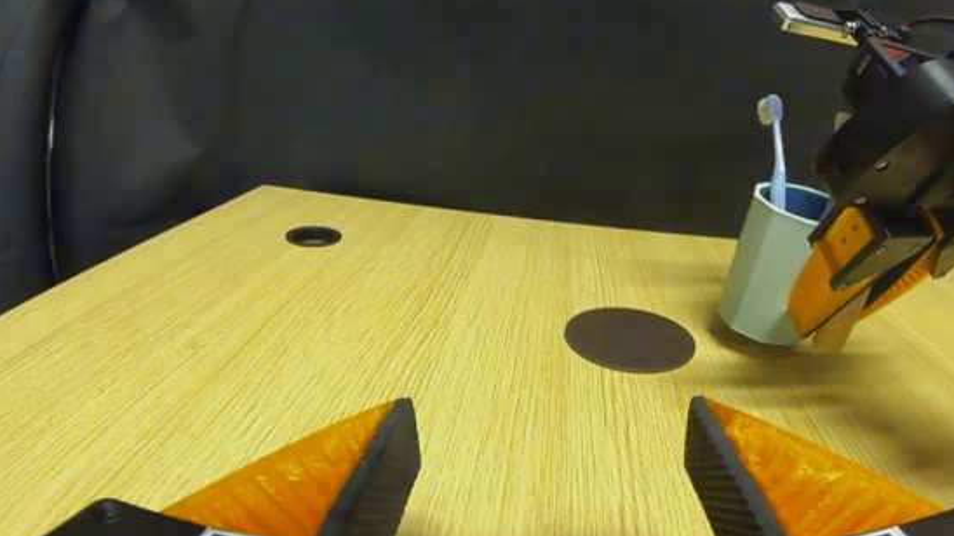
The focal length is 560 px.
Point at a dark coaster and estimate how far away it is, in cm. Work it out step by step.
Position in the image: (618, 338)
Edges: (564, 333), (694, 347)
Size in pixels = √((694 - 564)² + (347 - 333)²) = 131 px
True size ≈ 9.8 cm
Distance from the camera = focal length · true size / size in pixels = 560 · 9.8 / 131 = 41.9 cm
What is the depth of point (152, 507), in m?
0.158
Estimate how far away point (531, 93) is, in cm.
60.6
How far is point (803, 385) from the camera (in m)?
0.341
